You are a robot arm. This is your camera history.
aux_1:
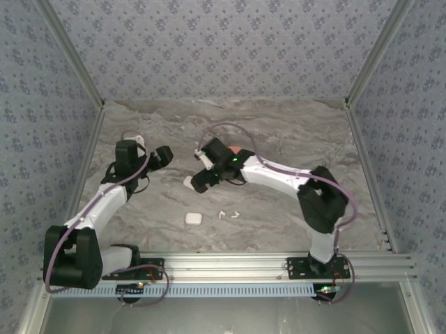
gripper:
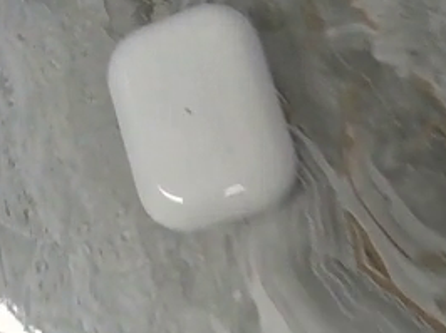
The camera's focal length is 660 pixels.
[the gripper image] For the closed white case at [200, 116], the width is 1.7 inches.
